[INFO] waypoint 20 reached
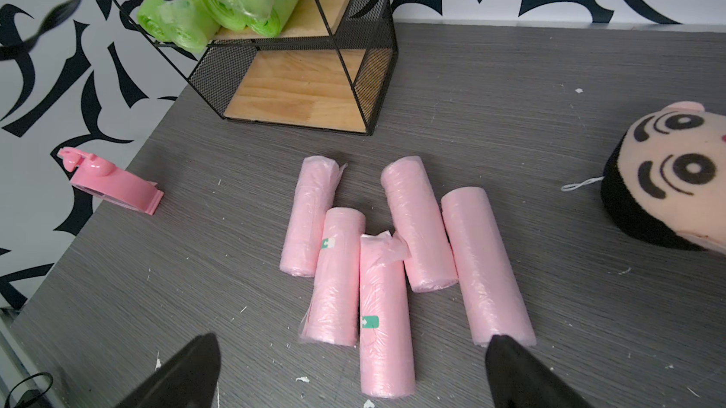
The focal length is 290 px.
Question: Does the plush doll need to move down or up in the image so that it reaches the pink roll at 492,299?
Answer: Down

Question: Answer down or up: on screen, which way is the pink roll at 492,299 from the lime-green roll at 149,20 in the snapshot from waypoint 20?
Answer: Down

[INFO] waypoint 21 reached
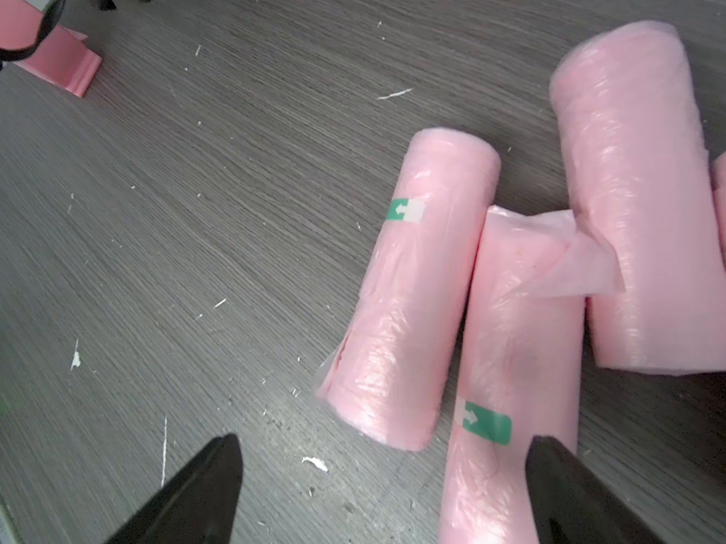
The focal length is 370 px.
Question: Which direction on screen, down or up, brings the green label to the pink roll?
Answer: Up

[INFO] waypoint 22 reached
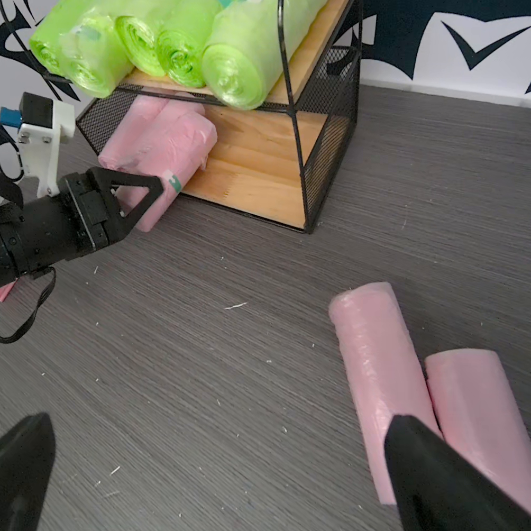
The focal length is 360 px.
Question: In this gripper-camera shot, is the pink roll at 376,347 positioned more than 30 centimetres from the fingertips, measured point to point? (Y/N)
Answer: N

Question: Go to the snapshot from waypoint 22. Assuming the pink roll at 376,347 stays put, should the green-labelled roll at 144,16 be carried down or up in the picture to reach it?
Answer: Down

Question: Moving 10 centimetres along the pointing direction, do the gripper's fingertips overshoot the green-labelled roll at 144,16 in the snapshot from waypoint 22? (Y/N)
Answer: N

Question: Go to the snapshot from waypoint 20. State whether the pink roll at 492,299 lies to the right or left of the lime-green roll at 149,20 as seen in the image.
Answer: Right

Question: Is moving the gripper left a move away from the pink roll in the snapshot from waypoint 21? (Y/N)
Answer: Y

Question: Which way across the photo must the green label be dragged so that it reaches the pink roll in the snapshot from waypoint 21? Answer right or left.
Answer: Right

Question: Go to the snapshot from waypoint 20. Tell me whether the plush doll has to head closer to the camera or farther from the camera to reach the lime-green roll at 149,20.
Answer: Farther

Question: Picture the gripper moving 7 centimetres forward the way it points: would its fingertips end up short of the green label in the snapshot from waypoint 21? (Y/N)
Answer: N

